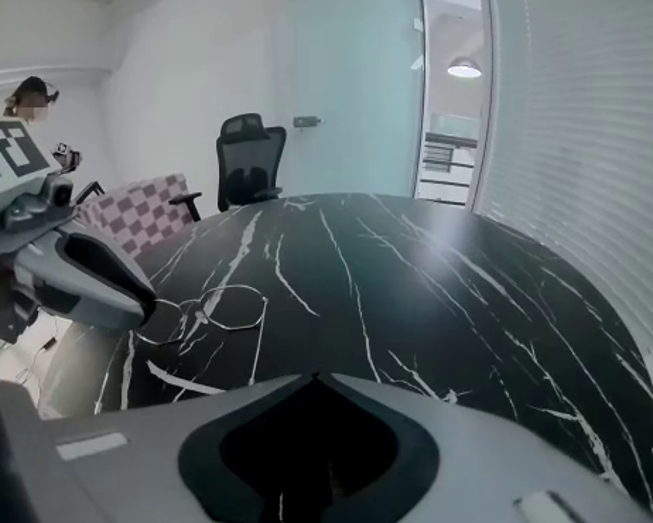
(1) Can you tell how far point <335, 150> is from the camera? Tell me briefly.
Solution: Roughly 150.3 cm.
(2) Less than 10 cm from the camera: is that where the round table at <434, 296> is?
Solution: Nope
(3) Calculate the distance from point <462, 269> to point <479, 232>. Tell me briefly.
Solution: approx 16.9 cm
